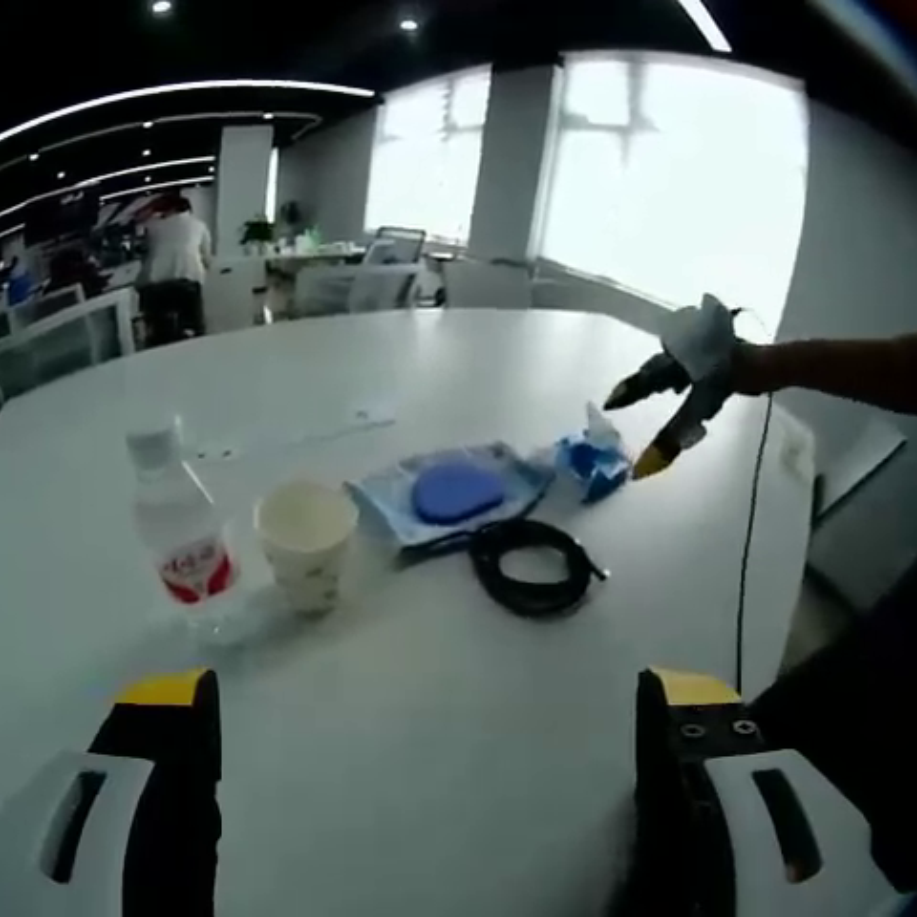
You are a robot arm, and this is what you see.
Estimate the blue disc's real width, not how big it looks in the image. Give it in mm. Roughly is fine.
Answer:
The real width of the blue disc is roughly 94 mm.
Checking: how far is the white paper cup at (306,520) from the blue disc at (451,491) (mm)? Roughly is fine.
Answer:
The segment joining the white paper cup at (306,520) and the blue disc at (451,491) has a length of 163 mm.
